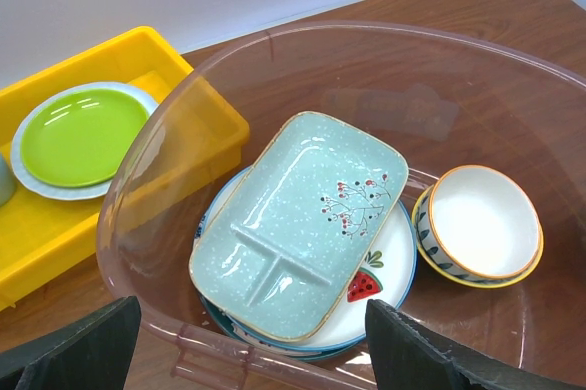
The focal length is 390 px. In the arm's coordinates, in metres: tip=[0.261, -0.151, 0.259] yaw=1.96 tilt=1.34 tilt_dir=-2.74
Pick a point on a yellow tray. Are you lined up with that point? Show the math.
Yellow tray: pixel (7, 250)
Going straight down, the gripper lands at: (263, 357)
Gap right in the picture ≈ -0.299 m
Gap up in the picture ≈ 0.152 m
Picture right, in the arm's axes = (cos(yaw), sin(yaw)) = (cos(1.96), sin(1.96)) = (-0.379, 0.925)
Picture up, in the arm's axes = (-sin(yaw), cos(yaw)) = (-0.925, -0.379)
Move = gap right × picture right + gap up × picture up = -0.299 × (-0.379, 0.925) + 0.152 × (-0.925, -0.379) = (-0.027, -0.334) m
Goal = tip + move = (0.261, -0.151) + (-0.027, -0.334) = (0.234, -0.485) m
Distance to move = √((-0.027)² + (-0.334)²) = 0.335 m
Lined up (within 0.02 m)? 0.335 ≥ 0.02, so no
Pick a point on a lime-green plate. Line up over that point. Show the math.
Lime-green plate: pixel (78, 139)
Going straight down, the gripper lands at: (263, 357)
Gap right in the picture ≈ -0.229 m
Gap up in the picture ≈ 0.279 m
Picture right, in the arm's axes = (cos(yaw), sin(yaw)) = (cos(1.96), sin(1.96)) = (-0.379, 0.925)
Picture up, in the arm's axes = (-sin(yaw), cos(yaw)) = (-0.925, -0.379)
Move = gap right × picture right + gap up × picture up = -0.229 × (-0.379, 0.925) + 0.279 × (-0.925, -0.379) = (-0.171, -0.318) m
Goal = tip + move = (0.261, -0.151) + (-0.171, -0.318) = (0.090, -0.469) m
Distance to move = √((-0.171)² + (-0.318)²) = 0.361 m
Already lined up (within 0.02 m)? 0.361 ≥ 0.02, so no
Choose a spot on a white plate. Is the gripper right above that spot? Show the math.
White plate: pixel (42, 189)
Going straight down, the gripper lands at: (263, 357)
Gap right in the picture ≈ -0.252 m
Gap up in the picture ≈ 0.206 m
Picture right, in the arm's axes = (cos(yaw), sin(yaw)) = (cos(1.96), sin(1.96)) = (-0.379, 0.925)
Picture up, in the arm's axes = (-sin(yaw), cos(yaw)) = (-0.925, -0.379)
Move = gap right × picture right + gap up × picture up = -0.252 × (-0.379, 0.925) + 0.206 × (-0.925, -0.379) = (-0.095, -0.311) m
Goal = tip + move = (0.261, -0.151) + (-0.095, -0.311) = (0.166, -0.462) m
Distance to move = √((-0.095)² + (-0.311)²) = 0.325 m
Lined up (within 0.02 m)? 0.325 ≥ 0.02, so no
